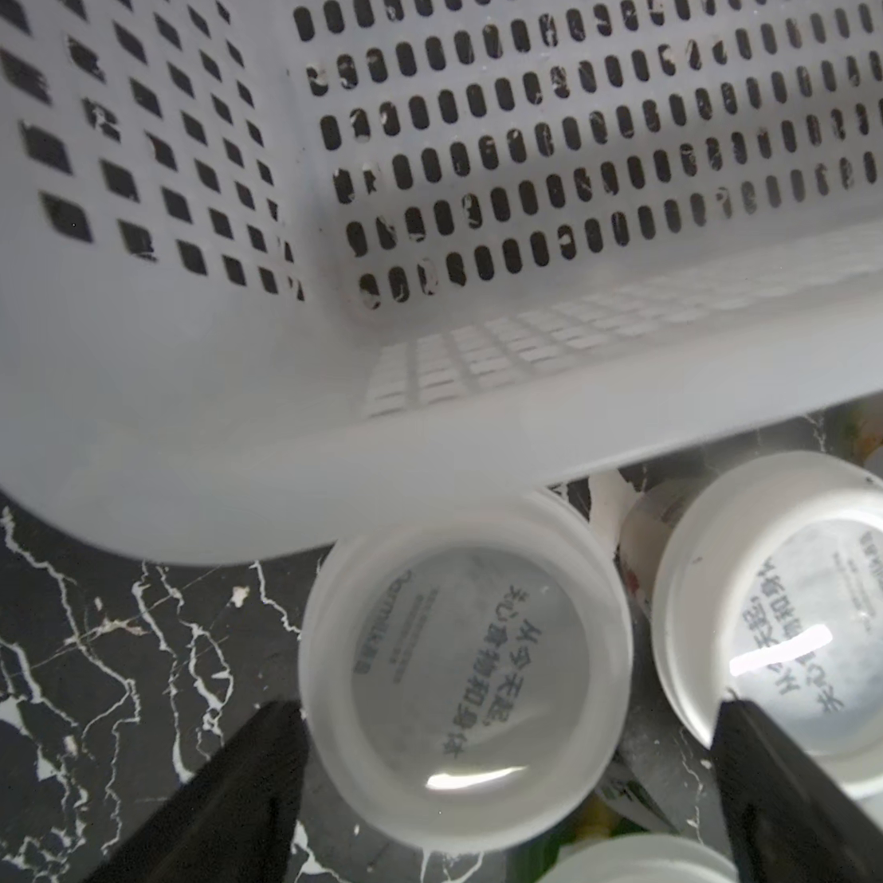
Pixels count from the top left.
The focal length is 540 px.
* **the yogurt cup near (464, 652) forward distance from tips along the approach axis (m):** 0.019
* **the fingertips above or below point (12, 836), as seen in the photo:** above
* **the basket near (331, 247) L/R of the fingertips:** left
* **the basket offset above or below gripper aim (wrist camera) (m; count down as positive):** -0.060
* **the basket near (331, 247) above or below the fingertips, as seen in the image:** above
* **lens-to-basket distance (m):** 0.165
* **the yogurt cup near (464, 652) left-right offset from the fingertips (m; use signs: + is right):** -0.011
